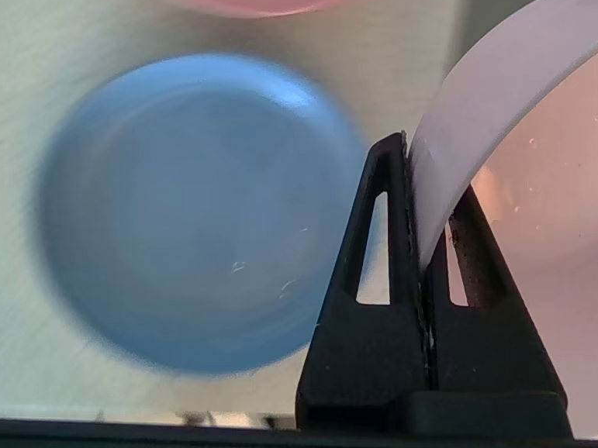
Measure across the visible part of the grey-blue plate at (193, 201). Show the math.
Actual span ≈ 19.2 cm
Edge pixels: (146, 360), (237, 55)
Span in the image = √((237 − 146)² + (360 − 55)²) = 318 px
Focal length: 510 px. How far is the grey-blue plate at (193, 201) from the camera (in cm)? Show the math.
Distance from the camera = focal length × actual span ÷ span in the image = 510 × 19.2 ÷ 318 = 30.8 cm
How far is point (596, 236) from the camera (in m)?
0.18
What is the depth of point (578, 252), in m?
0.18
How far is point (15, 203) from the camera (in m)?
0.30
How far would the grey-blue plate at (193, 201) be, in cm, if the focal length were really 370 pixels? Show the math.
Distance from the camera = focal length × actual span ÷ span in the image = 370 × 19.2 ÷ 318 = 22.3 cm
